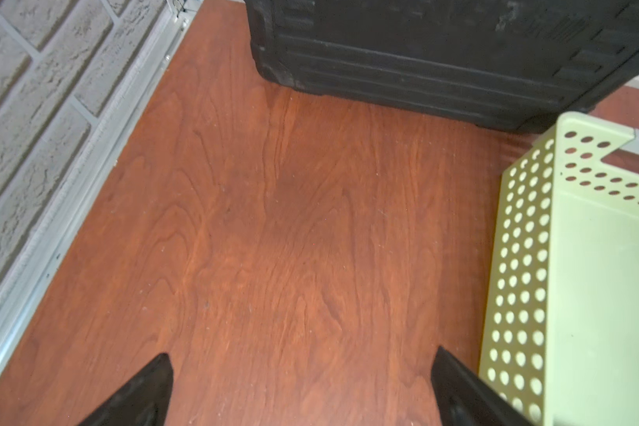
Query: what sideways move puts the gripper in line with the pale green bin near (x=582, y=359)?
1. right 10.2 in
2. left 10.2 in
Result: 1.
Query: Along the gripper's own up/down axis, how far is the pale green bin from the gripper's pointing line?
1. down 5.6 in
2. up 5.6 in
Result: 1.
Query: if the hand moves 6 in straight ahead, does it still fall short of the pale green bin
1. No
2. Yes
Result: 1.
